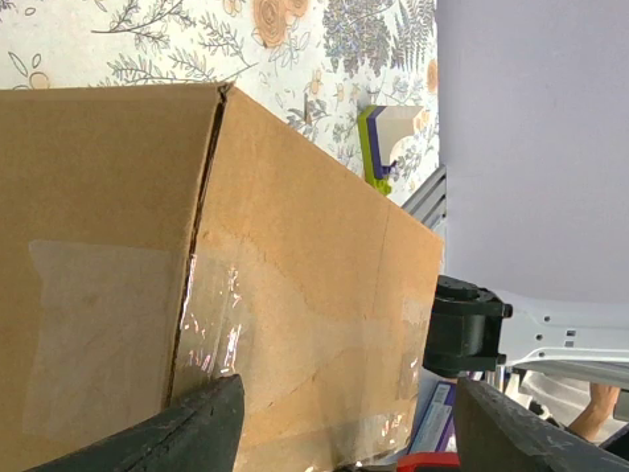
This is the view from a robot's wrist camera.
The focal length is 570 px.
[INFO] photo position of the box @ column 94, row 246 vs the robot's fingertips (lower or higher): higher
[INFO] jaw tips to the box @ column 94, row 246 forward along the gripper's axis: 0.021 metres
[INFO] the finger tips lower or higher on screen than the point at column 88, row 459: higher
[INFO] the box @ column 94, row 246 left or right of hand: left
